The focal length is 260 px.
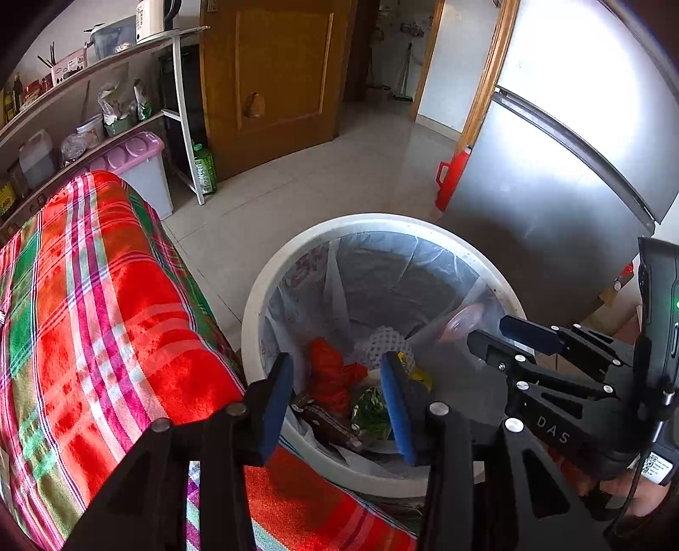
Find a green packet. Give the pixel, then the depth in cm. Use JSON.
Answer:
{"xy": [371, 409], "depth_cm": 24.9}

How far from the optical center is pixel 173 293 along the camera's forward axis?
0.14m

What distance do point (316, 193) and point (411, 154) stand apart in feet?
2.73

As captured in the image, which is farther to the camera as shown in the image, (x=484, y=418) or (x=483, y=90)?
(x=483, y=90)

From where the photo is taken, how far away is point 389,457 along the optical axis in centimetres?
21.2

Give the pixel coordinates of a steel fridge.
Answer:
(551, 191)

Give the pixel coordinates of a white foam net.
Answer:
(389, 340)

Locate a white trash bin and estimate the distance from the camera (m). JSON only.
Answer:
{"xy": [255, 304], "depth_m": 0.181}

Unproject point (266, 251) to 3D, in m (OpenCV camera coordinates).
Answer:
(-0.229, -0.134, 0.845)

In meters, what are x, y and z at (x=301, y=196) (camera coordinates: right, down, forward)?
(-0.140, -0.398, 1.033)

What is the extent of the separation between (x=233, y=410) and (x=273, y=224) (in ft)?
3.01

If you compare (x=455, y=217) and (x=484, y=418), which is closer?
(x=484, y=418)

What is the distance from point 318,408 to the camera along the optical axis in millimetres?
244

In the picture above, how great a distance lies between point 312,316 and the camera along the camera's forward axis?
285 mm

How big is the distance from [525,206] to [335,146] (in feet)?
3.92

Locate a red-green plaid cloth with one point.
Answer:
(105,297)

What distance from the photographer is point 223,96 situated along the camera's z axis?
74.6 cm

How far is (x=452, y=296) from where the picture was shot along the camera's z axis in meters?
0.27

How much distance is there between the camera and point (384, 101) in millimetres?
2331

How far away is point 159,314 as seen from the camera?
120 millimetres

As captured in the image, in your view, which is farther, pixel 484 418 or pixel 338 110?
pixel 338 110

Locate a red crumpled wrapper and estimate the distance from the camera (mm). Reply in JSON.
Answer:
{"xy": [329, 373], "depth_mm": 257}

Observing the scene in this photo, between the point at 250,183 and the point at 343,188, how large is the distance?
0.42 metres
